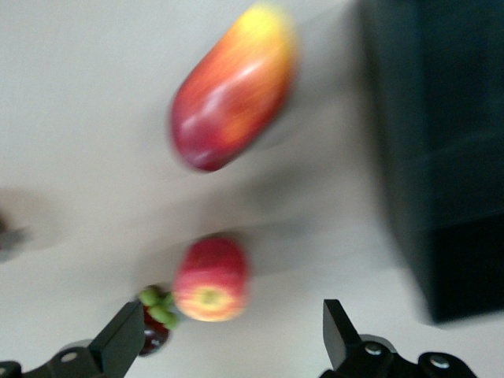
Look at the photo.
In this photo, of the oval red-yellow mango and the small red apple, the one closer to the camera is the oval red-yellow mango.
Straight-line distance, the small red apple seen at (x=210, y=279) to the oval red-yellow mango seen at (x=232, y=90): 154 mm.
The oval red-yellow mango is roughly 60 mm across.
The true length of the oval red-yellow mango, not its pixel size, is 127 mm.
